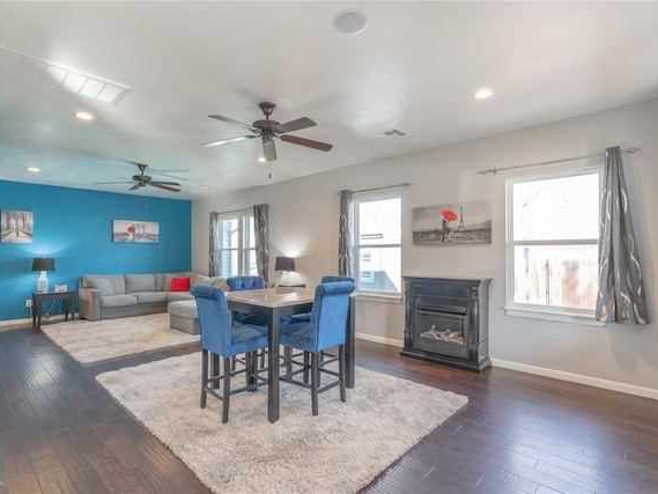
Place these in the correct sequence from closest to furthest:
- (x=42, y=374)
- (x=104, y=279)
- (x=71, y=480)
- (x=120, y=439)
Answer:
(x=71, y=480), (x=120, y=439), (x=42, y=374), (x=104, y=279)

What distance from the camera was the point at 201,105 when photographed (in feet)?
10.7

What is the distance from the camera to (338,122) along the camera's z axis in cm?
373

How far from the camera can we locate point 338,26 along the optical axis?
2139 mm

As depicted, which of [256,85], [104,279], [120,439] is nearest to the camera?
[120,439]

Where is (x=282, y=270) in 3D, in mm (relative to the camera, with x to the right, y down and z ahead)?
(-828, 406, 6056)

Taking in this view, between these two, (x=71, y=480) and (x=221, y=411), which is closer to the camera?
(x=71, y=480)

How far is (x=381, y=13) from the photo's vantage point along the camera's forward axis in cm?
204

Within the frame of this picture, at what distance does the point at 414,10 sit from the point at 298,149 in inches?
112

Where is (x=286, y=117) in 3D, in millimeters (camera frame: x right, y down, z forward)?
(-447, -1337, 3534)

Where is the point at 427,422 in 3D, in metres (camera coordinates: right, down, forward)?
(0.76, 1.36, 2.69)

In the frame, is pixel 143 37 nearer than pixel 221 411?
Yes

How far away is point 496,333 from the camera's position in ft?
13.6

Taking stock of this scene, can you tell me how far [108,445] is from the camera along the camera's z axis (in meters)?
2.32

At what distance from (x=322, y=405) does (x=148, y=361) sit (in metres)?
2.40

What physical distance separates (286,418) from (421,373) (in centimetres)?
177

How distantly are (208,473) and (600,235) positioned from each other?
394 cm

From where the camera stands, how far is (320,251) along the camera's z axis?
6029mm

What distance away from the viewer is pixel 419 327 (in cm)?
443

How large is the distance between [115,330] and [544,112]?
6.74 metres

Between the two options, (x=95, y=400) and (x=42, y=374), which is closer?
(x=95, y=400)

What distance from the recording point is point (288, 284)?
6.26m

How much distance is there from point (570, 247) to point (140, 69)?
4428 mm
